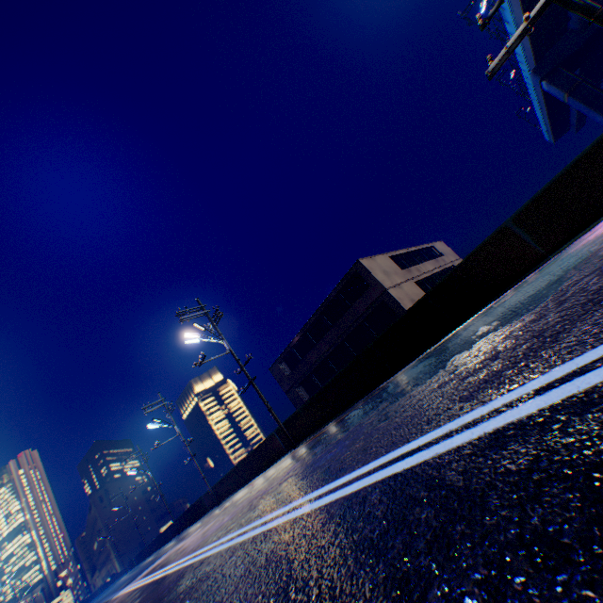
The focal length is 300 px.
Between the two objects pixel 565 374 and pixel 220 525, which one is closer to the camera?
pixel 565 374

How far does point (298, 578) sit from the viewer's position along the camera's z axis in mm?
1521

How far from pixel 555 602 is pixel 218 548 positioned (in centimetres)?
489

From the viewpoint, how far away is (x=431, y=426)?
7.11 feet

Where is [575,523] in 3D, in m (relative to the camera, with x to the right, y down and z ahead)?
(0.64, 0.52, 0.71)

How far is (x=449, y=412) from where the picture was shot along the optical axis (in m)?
2.16

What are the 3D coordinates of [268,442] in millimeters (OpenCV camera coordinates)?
(-1794, 7774, 16641)

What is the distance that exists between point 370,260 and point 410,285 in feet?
12.3

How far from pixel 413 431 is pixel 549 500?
166cm

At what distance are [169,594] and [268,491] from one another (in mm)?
2625

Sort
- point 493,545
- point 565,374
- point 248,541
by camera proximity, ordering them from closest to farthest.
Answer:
point 493,545 < point 565,374 < point 248,541

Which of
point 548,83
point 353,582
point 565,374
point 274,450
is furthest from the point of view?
point 548,83

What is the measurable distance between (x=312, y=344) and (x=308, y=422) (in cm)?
1392

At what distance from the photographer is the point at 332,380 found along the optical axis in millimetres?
12578

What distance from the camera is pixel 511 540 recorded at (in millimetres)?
795

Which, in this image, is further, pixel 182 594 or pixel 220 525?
pixel 220 525

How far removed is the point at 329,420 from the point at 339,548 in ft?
40.8

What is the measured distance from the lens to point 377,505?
1.62 metres

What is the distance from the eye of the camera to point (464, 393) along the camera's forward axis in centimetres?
231

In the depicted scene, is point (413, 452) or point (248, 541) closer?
point (413, 452)

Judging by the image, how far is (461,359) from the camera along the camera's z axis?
3.75 meters

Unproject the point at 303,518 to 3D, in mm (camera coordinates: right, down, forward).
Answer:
(19, 1746, 2424)

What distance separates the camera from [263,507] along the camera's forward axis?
4.64m
